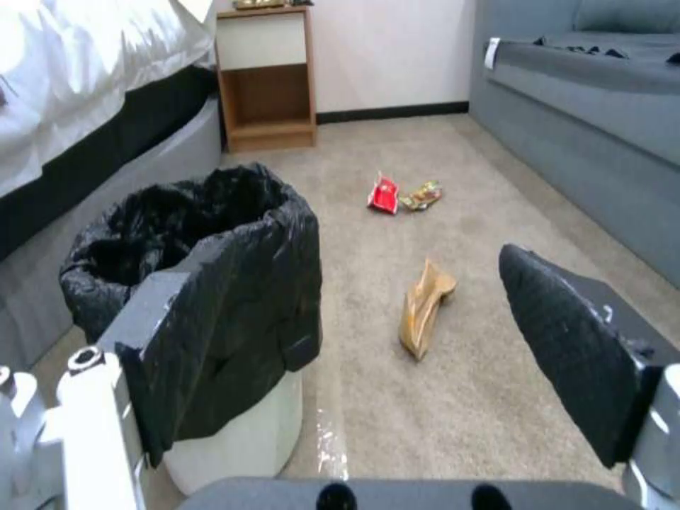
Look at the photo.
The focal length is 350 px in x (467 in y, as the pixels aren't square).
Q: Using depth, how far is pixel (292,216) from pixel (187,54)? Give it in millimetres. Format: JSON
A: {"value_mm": 1027}
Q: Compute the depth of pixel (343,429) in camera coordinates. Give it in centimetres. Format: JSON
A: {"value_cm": 52.5}
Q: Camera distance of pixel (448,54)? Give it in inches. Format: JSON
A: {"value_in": 69.4}
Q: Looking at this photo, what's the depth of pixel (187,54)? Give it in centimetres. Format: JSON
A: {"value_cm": 115.9}
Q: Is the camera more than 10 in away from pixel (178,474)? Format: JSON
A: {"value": true}
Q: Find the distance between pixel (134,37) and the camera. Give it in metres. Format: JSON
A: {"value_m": 0.839}
